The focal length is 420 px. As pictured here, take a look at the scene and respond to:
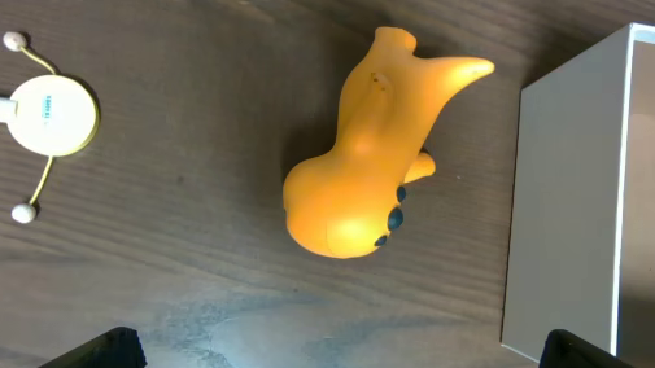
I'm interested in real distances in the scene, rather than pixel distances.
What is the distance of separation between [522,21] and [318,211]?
0.226 metres

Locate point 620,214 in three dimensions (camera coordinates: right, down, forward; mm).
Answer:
(143, 15, 201)

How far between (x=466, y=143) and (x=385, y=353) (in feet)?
0.515

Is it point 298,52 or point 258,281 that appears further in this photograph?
point 298,52

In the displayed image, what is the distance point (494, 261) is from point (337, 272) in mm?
112

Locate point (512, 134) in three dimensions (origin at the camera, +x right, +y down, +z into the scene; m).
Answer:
(0.136, -0.037, 0.308)

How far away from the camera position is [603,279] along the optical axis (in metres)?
0.202

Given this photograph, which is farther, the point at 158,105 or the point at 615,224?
the point at 158,105

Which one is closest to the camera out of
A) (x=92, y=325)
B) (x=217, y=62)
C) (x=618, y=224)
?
(x=618, y=224)

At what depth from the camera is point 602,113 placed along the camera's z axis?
22.2cm

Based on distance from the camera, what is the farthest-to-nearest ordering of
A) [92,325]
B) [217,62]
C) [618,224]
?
[217,62]
[92,325]
[618,224]

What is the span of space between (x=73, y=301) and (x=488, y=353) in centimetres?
27.4

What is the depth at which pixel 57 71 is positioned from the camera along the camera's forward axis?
10.88 inches

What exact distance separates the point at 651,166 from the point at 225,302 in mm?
328

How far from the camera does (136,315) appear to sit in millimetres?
262

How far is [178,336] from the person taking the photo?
0.263 m

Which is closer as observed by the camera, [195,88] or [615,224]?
[615,224]

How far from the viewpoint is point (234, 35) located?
0.293 metres

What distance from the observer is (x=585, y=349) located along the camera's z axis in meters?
0.077

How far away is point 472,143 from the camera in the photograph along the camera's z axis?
30.2cm

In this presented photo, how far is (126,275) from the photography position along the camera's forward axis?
0.265m

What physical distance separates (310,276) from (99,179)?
0.489 feet

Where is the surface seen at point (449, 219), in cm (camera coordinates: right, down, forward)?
(8.5, 2.5, 29.3)
